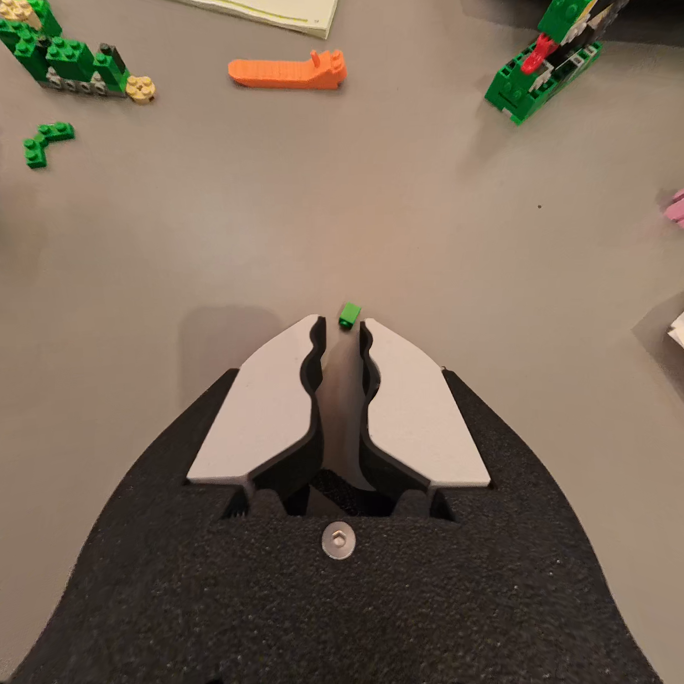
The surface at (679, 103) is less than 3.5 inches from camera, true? Nope.
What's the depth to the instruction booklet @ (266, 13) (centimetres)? About 19.7 centimetres.
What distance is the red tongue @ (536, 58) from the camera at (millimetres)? About 167 millimetres.
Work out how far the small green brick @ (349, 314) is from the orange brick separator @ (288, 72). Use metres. About 0.166 metres.
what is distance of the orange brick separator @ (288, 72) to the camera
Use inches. About 7.2 inches.
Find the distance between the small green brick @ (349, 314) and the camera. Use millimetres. About 145 millimetres.
